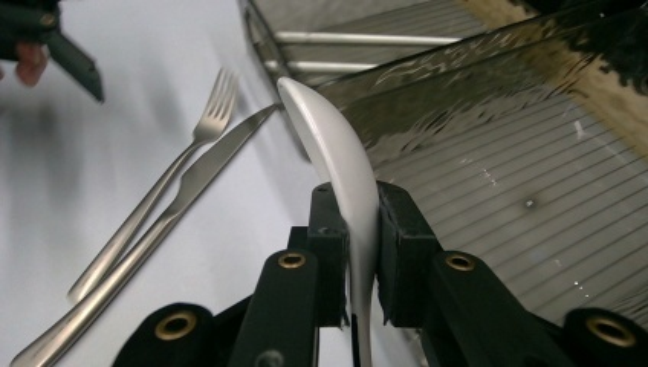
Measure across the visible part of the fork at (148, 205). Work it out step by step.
Physical span ≈ 19.1 cm
Edge pixels: (92, 288), (234, 82)
Span in the image = sqrt((234 - 92)^2 + (288 - 82)^2) = 250 px
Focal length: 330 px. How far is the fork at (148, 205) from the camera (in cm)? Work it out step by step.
Depth = focal length * physical span / span in the image = 330 * 19.1 / 250 = 25.2 cm
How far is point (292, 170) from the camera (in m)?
0.248
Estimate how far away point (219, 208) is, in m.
0.232
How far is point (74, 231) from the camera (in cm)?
22.3
